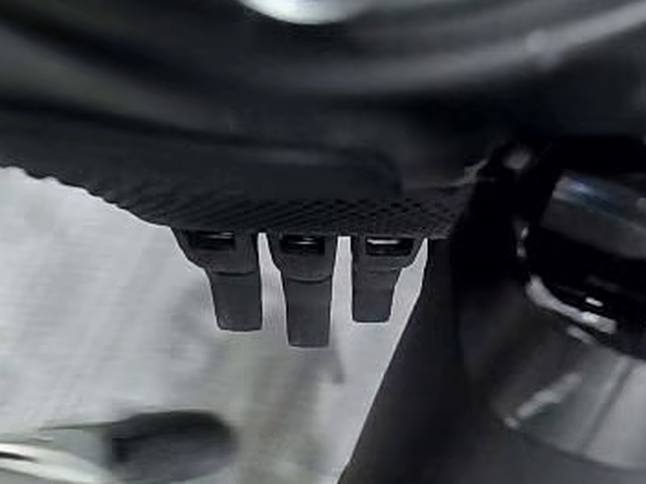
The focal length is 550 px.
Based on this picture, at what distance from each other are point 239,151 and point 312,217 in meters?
0.020

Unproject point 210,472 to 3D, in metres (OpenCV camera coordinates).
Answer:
(-0.122, 0.247, 0.580)

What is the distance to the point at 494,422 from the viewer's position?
0.191ft

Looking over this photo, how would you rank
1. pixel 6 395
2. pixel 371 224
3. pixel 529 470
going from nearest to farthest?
pixel 529 470, pixel 371 224, pixel 6 395

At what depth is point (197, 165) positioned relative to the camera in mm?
71

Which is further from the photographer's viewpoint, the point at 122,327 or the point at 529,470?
the point at 122,327

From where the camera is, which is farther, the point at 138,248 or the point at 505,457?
the point at 138,248

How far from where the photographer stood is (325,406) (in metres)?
0.614

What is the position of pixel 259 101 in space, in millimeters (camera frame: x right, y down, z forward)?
(-6, -14, 61)

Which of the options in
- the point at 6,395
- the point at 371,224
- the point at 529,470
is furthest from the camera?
the point at 6,395

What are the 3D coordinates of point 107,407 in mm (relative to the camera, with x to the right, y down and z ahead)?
(-224, 174, 582)

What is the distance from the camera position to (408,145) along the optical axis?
0.064m

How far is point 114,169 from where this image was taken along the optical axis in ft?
0.236

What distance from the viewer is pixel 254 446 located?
593 mm

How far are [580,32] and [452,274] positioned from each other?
27 mm

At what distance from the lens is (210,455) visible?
1.909ft

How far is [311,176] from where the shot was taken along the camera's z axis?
0.073 m

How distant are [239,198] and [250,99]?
21 mm

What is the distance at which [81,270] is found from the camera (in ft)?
1.977

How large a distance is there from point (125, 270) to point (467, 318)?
1.940 ft

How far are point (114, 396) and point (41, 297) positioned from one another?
0.405 ft

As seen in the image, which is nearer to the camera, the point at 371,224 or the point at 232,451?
the point at 371,224
